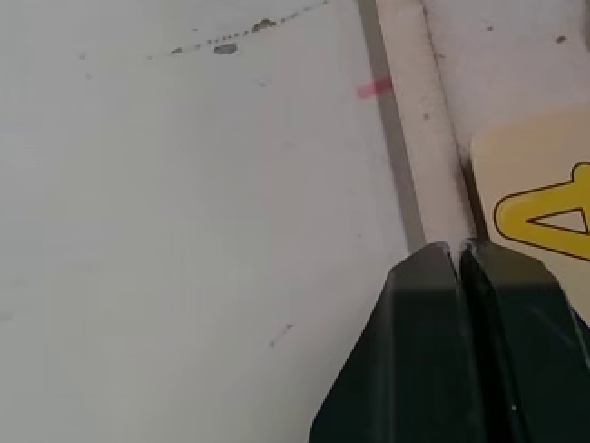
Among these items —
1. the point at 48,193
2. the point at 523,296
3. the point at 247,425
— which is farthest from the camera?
the point at 48,193

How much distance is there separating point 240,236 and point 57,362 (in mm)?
34

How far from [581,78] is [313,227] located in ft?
0.164

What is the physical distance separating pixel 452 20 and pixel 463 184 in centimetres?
3.2

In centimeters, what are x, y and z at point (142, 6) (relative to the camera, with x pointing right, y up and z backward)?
(-2.9, 4.1, -13.8)

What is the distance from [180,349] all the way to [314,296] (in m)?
0.022

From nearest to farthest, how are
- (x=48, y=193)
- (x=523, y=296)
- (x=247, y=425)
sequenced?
(x=523, y=296) → (x=247, y=425) → (x=48, y=193)

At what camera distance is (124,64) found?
134mm

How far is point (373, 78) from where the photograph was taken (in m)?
0.121

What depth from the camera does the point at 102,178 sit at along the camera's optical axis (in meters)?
0.127

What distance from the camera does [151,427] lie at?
0.111 m

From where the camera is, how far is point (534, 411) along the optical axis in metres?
0.063

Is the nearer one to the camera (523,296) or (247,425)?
(523,296)

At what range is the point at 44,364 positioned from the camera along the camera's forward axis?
0.119 meters

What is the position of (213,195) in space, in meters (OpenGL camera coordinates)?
(-0.013, 0.004, -0.121)

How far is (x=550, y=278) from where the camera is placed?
0.264 ft

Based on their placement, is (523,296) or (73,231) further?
(73,231)

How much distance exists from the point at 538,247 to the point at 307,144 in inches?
1.65

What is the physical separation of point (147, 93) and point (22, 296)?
0.040 m

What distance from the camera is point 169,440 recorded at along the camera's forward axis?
11.0 centimetres

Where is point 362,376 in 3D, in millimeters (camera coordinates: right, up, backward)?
(7, -15, -72)

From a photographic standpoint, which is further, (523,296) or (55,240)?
(55,240)

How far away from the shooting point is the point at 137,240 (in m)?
0.122
